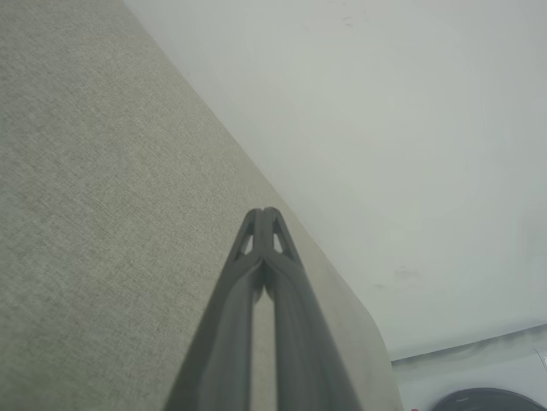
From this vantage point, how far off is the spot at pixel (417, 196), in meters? 0.707m
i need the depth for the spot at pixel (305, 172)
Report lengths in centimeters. 69.1cm
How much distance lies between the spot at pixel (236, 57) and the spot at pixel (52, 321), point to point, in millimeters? 548mm
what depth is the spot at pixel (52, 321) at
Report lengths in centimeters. 14.2cm
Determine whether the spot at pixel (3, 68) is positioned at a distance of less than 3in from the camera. no
